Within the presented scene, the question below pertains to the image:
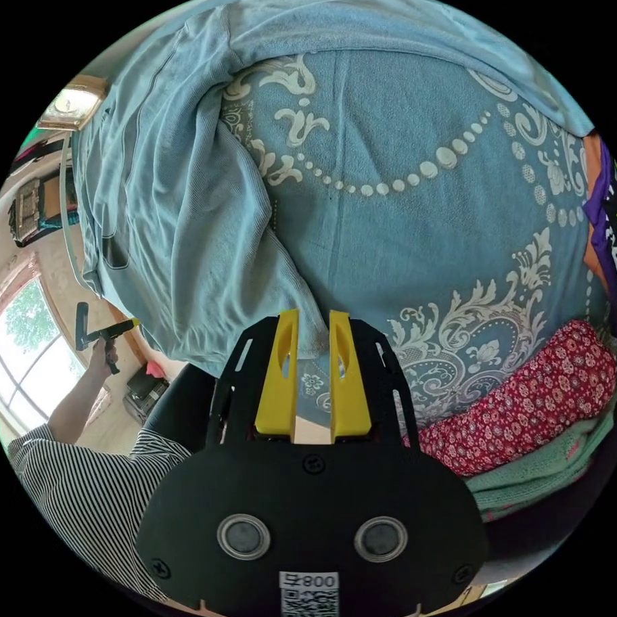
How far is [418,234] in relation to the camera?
154mm

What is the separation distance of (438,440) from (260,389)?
0.33m

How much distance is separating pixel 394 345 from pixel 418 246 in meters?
0.13

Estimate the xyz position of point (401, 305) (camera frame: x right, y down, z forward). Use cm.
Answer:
(10.5, -0.4, 19.6)

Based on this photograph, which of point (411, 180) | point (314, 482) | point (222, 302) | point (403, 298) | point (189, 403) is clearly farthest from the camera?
point (189, 403)

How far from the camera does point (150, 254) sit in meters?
0.31

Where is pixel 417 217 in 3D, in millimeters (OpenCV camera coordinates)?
(101, -86, 147)

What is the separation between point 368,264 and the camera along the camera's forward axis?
0.619 ft

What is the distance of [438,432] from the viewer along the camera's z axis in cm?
22.6

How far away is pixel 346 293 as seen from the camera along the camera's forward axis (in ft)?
0.70

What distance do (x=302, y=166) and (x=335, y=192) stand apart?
4.6 cm

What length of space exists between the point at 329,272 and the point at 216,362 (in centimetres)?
33.0

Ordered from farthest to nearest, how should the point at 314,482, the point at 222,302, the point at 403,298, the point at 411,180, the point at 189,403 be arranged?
the point at 189,403 → the point at 222,302 → the point at 403,298 → the point at 411,180 → the point at 314,482

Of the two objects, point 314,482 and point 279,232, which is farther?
point 279,232

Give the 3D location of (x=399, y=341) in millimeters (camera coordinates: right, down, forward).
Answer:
(116, 42, 221)

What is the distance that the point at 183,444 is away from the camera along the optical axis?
36.6cm

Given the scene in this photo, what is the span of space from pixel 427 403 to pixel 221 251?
404 mm

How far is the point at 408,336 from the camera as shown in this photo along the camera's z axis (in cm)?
21.3

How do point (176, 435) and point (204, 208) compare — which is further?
point (176, 435)

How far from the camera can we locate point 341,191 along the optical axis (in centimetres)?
16.3

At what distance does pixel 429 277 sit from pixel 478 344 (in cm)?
12.3

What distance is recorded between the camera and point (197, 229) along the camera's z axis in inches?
8.88
